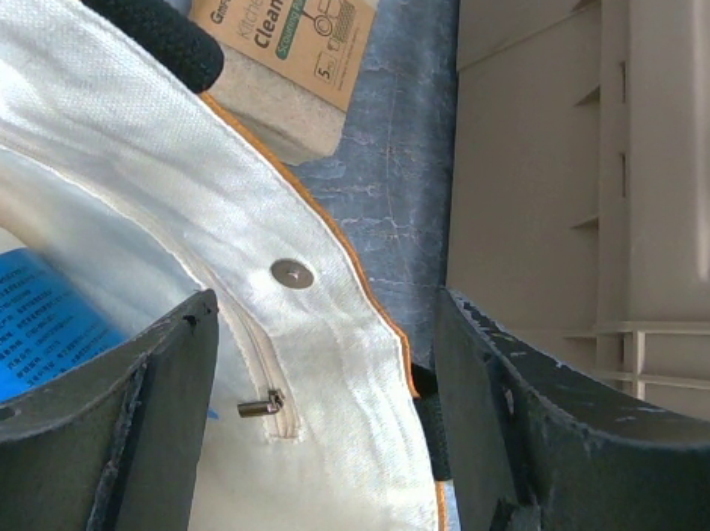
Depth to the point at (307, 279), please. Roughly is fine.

19 cm.

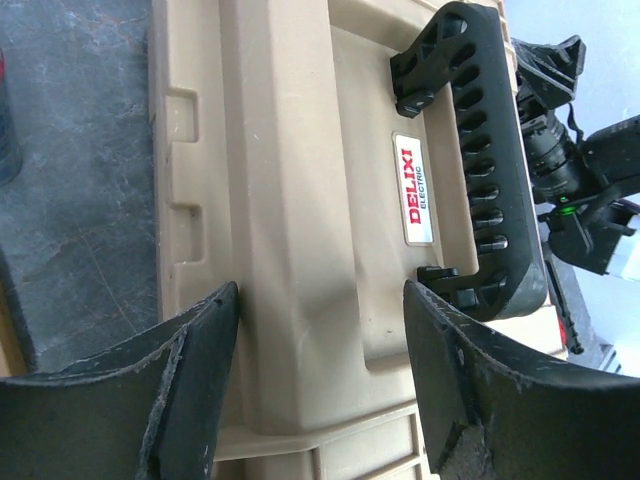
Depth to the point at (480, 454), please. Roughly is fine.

8 cm.

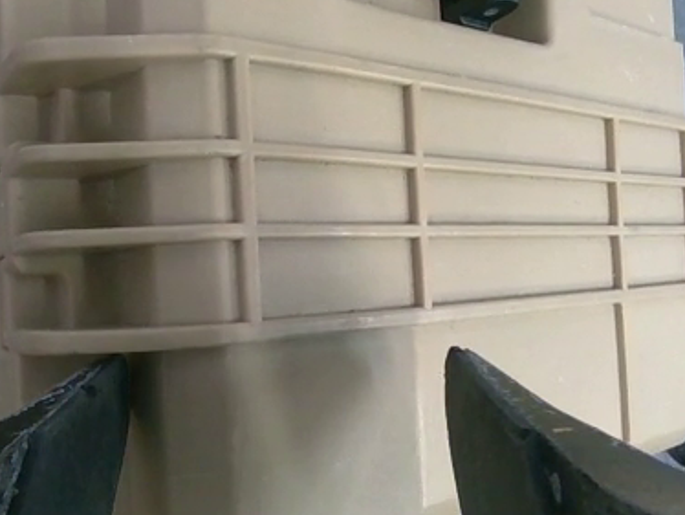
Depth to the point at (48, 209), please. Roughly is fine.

14 cm.

